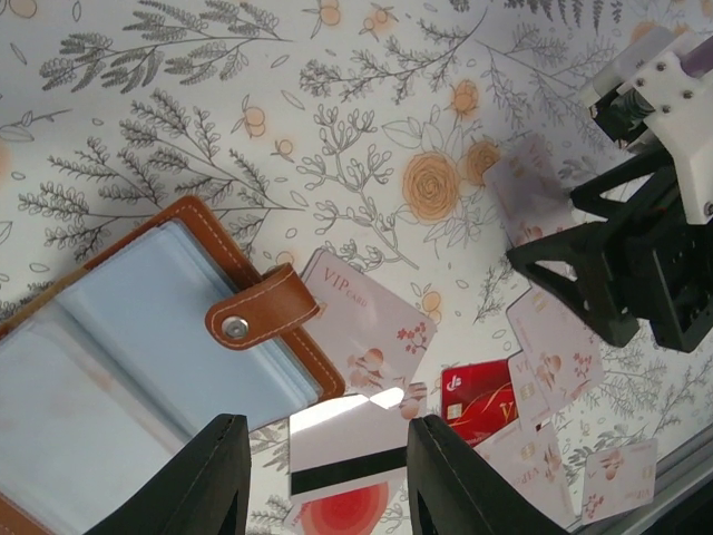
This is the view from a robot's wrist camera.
Cutting away the image from the top down, is the pale VIP card @ (623, 467) gone before the metal snap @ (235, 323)?
no
Suppose the metal snap is centered in the frame; which way should the camera turn to center the red card @ (478, 404) instead, left or right?
right
In a depth map where nearer surfaces are rendered brighter, which of the red card @ (478, 404) or the metal snap would appear brighter?
the metal snap
If one sentence says the metal snap is not left of centre and another says the metal snap is not right of centre, which sentence is correct, the first or the second?
the second
Stretching a string straight from the camera to each, which of the pale VIP card @ (623, 467) or the metal snap needs less string?
the metal snap
To get rid of the red card @ (478, 404) with a single half-width crop, which side should I cut away, left or right?
right
